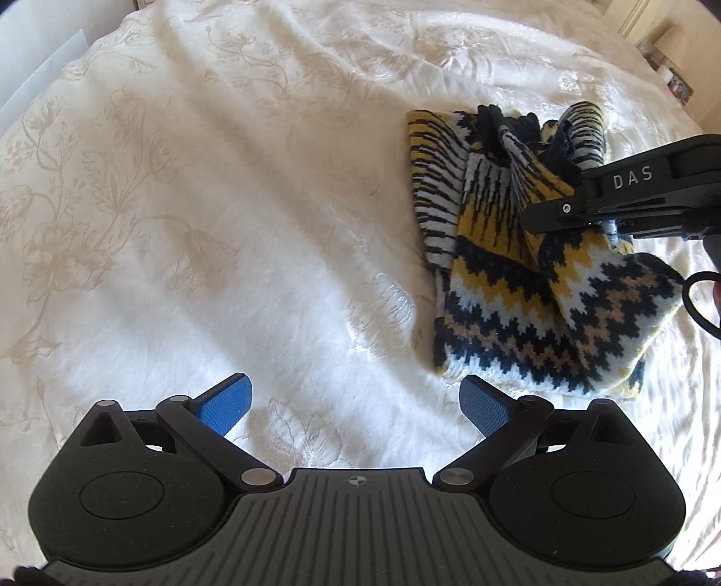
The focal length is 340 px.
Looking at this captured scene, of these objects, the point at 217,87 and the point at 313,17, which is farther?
the point at 313,17

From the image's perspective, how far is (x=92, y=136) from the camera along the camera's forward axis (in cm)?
20.1

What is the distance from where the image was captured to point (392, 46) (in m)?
0.333

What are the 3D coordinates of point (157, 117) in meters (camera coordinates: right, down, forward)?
(-0.175, -0.161, 0.223)

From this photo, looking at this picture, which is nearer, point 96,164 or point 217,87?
point 96,164

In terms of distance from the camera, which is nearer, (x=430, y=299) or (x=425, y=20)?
(x=430, y=299)

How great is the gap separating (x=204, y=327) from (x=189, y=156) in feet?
0.440

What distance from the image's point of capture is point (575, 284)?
0.193 meters

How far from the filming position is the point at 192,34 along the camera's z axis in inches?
10.98

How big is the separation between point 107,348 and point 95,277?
5.1 centimetres

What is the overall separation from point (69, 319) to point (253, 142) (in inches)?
7.38

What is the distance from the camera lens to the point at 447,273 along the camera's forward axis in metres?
0.232

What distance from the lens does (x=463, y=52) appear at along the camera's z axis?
359 mm

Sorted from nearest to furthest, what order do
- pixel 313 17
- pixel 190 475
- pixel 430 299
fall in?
1. pixel 190 475
2. pixel 430 299
3. pixel 313 17

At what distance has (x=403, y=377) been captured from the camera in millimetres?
212

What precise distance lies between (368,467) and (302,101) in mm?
305

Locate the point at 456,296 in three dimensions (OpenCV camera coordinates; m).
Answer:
(0.065, -0.003, 0.219)

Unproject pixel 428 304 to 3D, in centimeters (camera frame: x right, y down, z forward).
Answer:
(4.9, 0.2, 23.1)

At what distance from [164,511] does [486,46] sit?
2.045 ft

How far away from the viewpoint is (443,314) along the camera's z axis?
218 millimetres

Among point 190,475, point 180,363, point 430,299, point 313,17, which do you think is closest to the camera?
point 190,475

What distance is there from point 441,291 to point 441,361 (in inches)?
1.95

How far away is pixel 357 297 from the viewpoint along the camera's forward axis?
0.737ft
